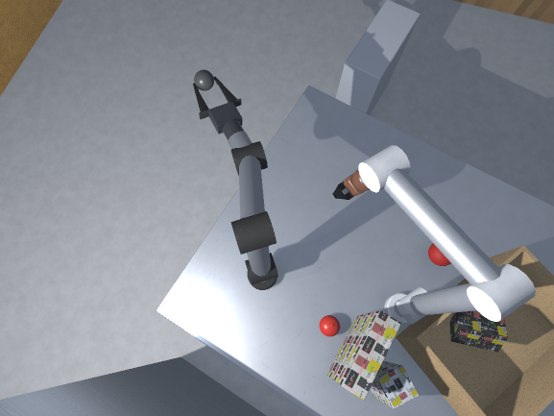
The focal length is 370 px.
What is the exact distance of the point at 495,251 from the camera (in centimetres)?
119.8

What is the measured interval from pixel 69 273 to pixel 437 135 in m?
2.329

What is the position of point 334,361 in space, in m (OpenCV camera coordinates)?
(0.165, 0.441, 1.063)

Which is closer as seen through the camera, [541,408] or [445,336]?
[541,408]

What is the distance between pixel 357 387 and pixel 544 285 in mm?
627

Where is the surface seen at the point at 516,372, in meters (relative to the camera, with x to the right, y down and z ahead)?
(0.687, 0.472, 1.079)

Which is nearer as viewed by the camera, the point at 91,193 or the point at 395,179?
the point at 395,179

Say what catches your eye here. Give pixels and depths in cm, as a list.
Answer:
- ball [204,80]: 102.6 cm
- box [477,330]: 98.6 cm

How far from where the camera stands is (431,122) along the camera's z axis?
2381mm

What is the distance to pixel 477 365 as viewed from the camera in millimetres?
1084

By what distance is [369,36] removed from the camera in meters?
1.868

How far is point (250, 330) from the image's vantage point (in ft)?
3.640

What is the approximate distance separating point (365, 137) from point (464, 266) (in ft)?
2.491

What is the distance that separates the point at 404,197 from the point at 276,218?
0.574 metres

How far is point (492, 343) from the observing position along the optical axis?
0.999 metres

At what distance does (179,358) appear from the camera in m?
1.842

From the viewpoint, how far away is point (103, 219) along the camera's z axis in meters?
2.151

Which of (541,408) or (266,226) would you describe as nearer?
(266,226)
